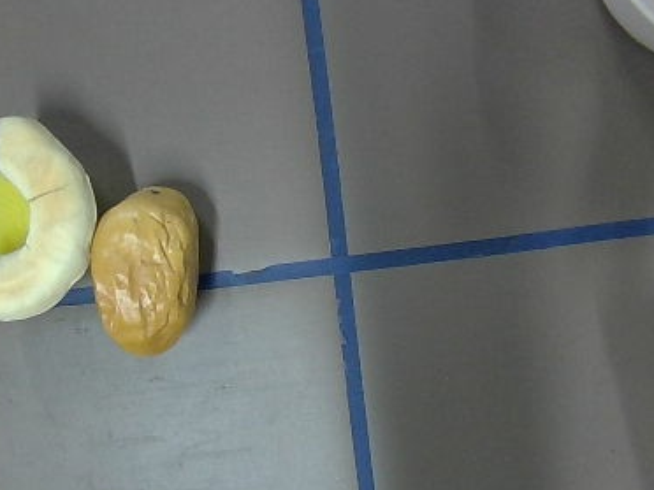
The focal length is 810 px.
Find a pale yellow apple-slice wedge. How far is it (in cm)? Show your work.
Location: (11, 285)
Endpoints: (21, 319), (45, 129)
Apparent size = sqrt((45 - 21)^2 + (319 - 129)^2) = 192 px
Physical size: about 9.7 cm
Depth = focal length * physical size / apparent size = 810 * 9.7 / 192 = 40.9 cm
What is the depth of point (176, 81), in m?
0.455
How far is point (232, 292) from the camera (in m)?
0.470
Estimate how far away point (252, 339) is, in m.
0.473
